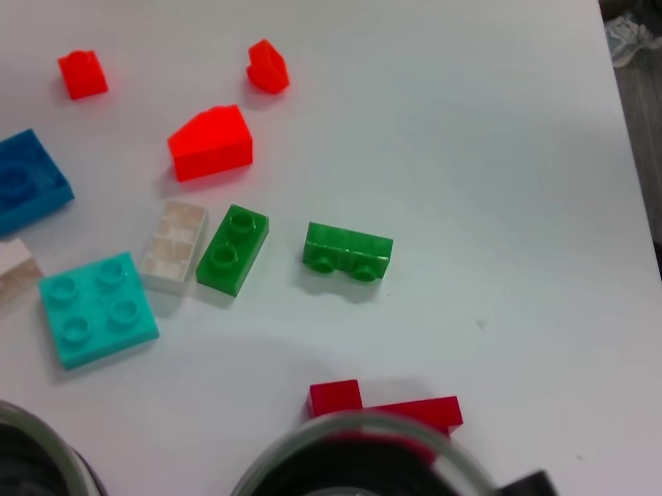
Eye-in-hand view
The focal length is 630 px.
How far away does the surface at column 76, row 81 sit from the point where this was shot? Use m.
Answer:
0.260 meters
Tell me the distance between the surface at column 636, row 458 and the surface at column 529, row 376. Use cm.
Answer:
4.3 centimeters
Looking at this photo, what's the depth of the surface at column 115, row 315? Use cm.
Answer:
20.7 centimeters
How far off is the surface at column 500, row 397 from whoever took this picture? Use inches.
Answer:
8.7 inches
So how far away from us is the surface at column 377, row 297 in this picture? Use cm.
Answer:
23.5 centimeters
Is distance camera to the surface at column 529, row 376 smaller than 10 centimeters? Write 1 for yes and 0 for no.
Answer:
0
